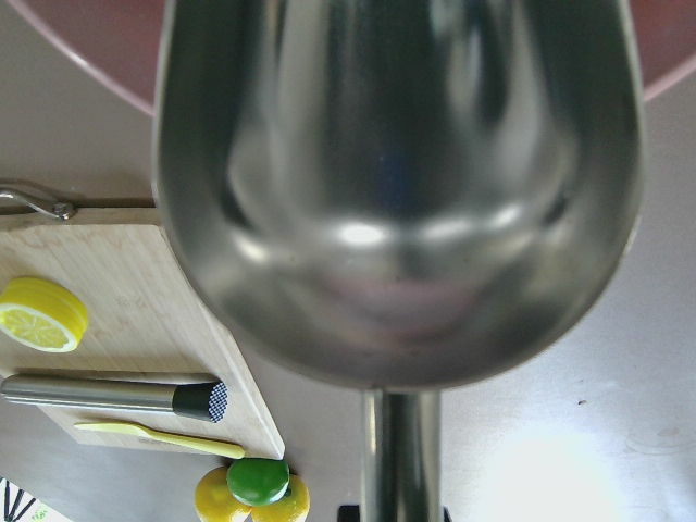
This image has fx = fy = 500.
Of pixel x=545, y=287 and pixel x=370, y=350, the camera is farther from pixel x=545, y=287.
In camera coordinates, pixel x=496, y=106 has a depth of 13.1 cm.
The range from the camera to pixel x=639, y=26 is 13.2 cm.
